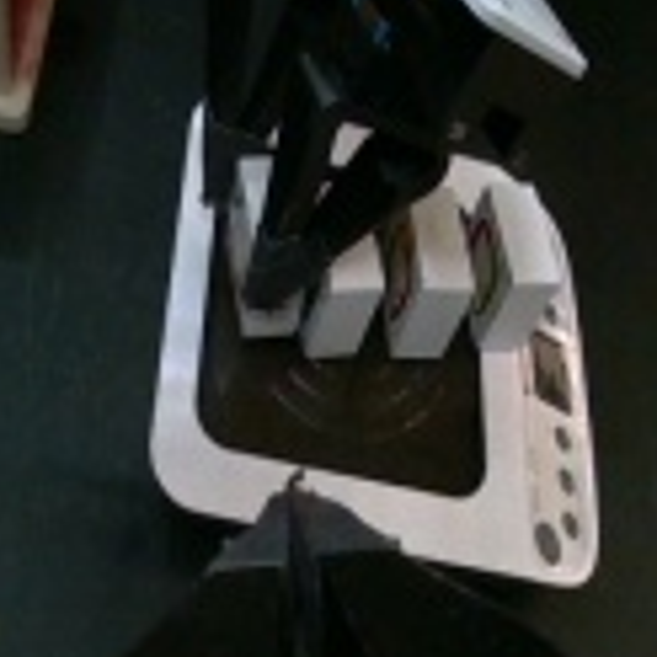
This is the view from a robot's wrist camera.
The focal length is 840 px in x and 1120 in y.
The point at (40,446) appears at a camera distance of 30.2 cm.
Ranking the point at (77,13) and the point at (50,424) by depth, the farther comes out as the point at (77,13).
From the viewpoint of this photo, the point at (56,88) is 37.3 cm away.
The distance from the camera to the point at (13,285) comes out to 32.7 cm.
